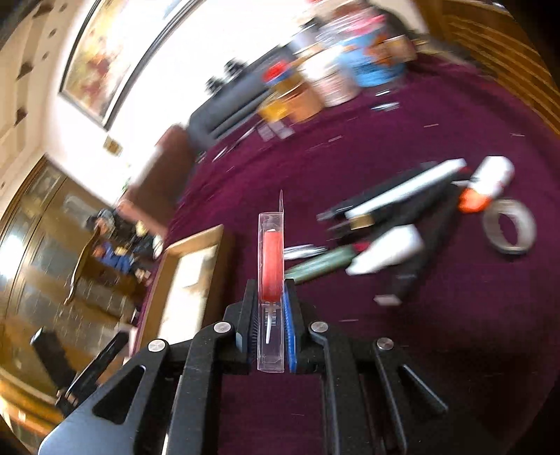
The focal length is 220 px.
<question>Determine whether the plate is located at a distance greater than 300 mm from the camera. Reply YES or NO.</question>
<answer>not visible</answer>
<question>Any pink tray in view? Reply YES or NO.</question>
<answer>NO</answer>
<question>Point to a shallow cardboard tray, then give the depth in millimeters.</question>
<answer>182,276, 417 mm</answer>
